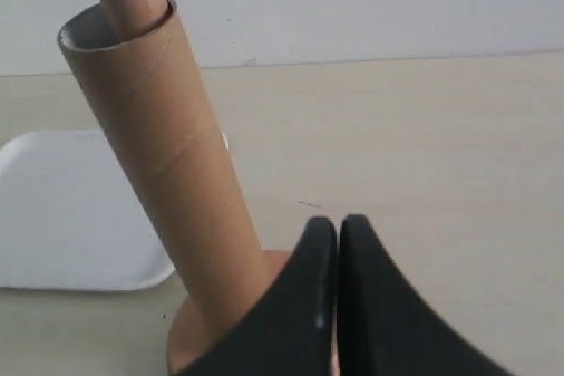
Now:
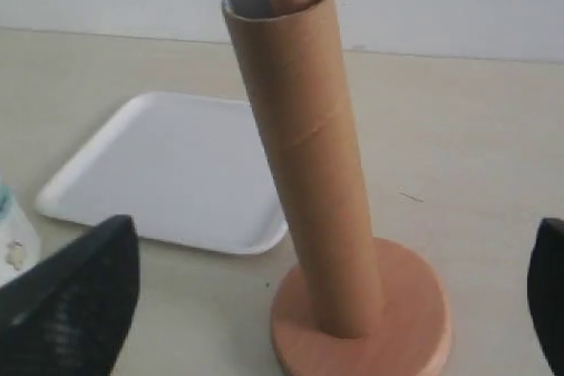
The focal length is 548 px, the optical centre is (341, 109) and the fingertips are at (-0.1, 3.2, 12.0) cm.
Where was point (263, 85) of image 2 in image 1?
[112, 115]
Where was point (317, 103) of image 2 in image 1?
[174, 126]
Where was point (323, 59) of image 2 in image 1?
[175, 81]
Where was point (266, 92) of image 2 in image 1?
[116, 121]
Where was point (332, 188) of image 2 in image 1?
[205, 208]
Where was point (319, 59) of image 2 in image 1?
[170, 82]
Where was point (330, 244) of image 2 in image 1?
[213, 266]
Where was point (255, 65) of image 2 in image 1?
[101, 96]
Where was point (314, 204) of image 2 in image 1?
[189, 228]
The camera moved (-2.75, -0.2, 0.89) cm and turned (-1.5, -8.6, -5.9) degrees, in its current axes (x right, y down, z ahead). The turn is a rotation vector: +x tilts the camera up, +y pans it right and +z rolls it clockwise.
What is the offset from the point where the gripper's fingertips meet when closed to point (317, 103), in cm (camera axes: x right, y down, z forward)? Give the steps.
Same point in image 1: (174, 126)
Lens distortion: small
Without the rotation = (174, 126) rotated by (1.5, 8.6, 5.9) degrees = (260, 99)
Disparity in x = 260 − 317 = -57 px
Pixels from centre = 260 − 341 = -81 px
Depth = (focal length × move right − pixels from centre × move ahead) ÷ disparity = (548 × (-2.75) − (-81) × 0.89) ÷ (-57) = (-1507 − (-72.09)) ÷ (-57) = -1434.91 ÷ (-57) = 25.2 cm
Right of the camera = (x − centre x) × depth ÷ focal length = (317 − 341) × 25.2 ÷ 548 = -1.1 cm
Down from the camera = (y − centre y) × depth ÷ focal length = (103 − 109) × 25.2 ÷ 548 = -0.3 cm
From the fingertips = (right, down, depth) − fingertips = (-1.1, -0.3, 25.2) − (-0.1, 3.2, 12.0) = (-1.0, -3.5, 13.2) cm
Would the fingertips close on that exact spot? no
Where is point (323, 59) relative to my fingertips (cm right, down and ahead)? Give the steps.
Same point in image 1: (175, 81)
Lens distortion: small
Without the rotation = (175, 81) rotated by (1.5, 8.6, 5.9) degrees = (265, 55)
Disparity in x = 265 − 323 = -58 px
Pixels from centre = 265 − 341 = -76 px
Depth = (focal length × move right − pixels from centre × move ahead) ÷ disparity = (548 × (-2.75) − (-76) × 0.89) ÷ (-58) = (-1507 − (-67.64)) ÷ (-58) = -1439.36 ÷ (-58) = 24.8 cm
Right of the camera = (x − centre x) × depth ÷ focal length = (323 − 341) × 24.8 ÷ 548 = -0.8 cm
Down from the camera = (y − centre y) × depth ÷ focal length = (59 − 109) × 24.8 ÷ 548 = -2.3 cm
From the fingertips = (right, down, depth) − fingertips = (-0.8, -2.3, 24.8) − (-0.1, 3.2, 12.0) = (-0.7, -5.5, 12.8) cm
Would the fingertips close on that exact spot? no
